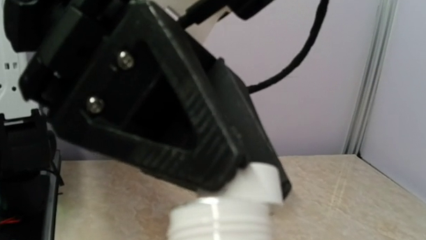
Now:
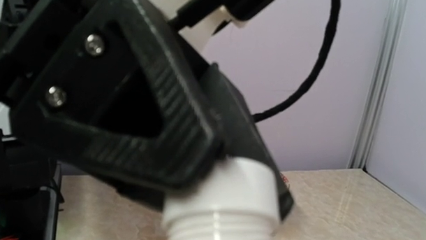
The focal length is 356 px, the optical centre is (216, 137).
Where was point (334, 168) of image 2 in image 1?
[328, 154]
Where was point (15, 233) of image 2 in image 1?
[16, 215]
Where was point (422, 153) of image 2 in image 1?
[414, 139]
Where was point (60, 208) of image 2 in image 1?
[59, 192]
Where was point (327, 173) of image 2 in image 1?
[322, 158]
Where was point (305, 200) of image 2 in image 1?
[299, 184]
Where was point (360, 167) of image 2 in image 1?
[354, 153]
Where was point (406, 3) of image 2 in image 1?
out of view
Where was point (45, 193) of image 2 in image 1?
[44, 178]
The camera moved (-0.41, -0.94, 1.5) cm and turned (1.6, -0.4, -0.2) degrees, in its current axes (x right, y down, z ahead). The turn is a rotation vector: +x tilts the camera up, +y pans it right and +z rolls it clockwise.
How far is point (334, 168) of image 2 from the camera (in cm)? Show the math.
Same point in image 1: (328, 154)
Lens distortion: small
With the camera's turn undone = (328, 154) rotated by (-1.6, 0.4, 0.2) degrees = (331, 164)
Shift in y = 164 - 168 = -4 px, too small to triangulate
Depth ≈ 92.8 cm
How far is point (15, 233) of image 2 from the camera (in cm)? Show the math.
Same point in image 1: (16, 215)
Lens distortion: too large to triangulate
Depth ≈ 43.4 cm
